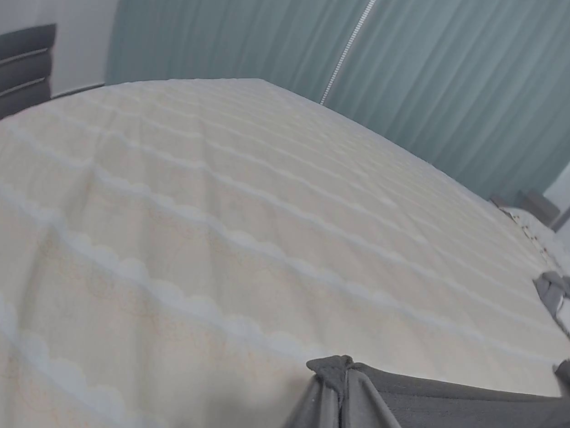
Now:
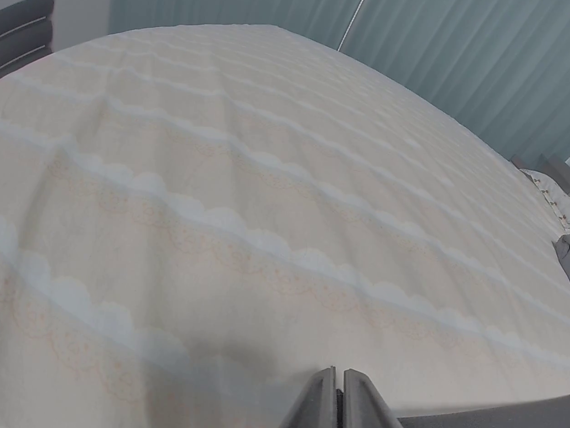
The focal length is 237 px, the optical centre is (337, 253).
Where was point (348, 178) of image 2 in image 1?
[320, 251]
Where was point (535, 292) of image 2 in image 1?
[513, 339]
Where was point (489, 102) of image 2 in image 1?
[465, 145]
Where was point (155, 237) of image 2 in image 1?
[141, 325]
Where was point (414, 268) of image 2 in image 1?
[382, 339]
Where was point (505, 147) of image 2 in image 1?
[483, 186]
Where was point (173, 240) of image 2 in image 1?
[156, 327]
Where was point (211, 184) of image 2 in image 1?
[191, 270]
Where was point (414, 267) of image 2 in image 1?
[383, 337]
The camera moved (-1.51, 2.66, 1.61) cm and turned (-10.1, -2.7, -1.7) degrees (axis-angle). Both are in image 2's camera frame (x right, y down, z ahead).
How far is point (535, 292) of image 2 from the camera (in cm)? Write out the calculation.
In image 1: (513, 339)
Lens distortion: too large to triangulate
Depth ~ 27.5 cm
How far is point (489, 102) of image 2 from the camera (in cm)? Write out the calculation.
In image 1: (465, 145)
Lens distortion: too large to triangulate
Depth ~ 110.3 cm
